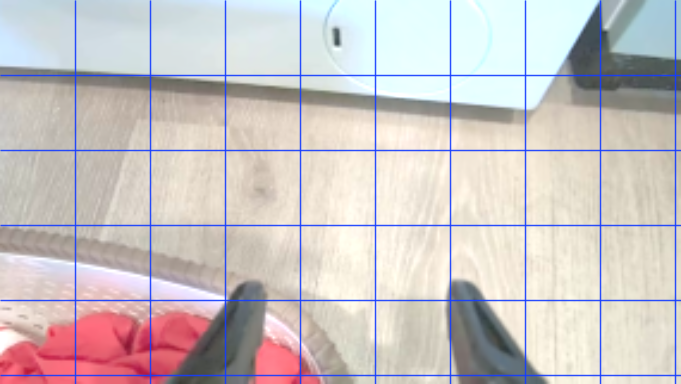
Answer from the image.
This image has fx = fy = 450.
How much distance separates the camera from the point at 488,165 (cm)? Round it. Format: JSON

{"answer_cm": 38}

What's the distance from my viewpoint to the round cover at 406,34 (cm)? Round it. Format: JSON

{"answer_cm": 30}

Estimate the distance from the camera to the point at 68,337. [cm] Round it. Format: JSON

{"answer_cm": 27}

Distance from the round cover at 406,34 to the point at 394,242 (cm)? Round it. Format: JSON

{"answer_cm": 16}

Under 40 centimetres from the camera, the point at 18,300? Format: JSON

{"answer": true}

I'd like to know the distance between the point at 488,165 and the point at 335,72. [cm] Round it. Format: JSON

{"answer_cm": 15}

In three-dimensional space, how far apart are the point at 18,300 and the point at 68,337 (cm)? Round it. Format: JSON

{"answer_cm": 4}

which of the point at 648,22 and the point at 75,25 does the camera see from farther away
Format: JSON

{"answer": "point at 75,25"}

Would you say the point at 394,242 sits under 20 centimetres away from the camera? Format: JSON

{"answer": false}

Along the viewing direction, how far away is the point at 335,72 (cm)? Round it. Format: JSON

{"answer_cm": 35}

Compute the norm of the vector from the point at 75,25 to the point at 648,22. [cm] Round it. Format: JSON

{"answer_cm": 39}

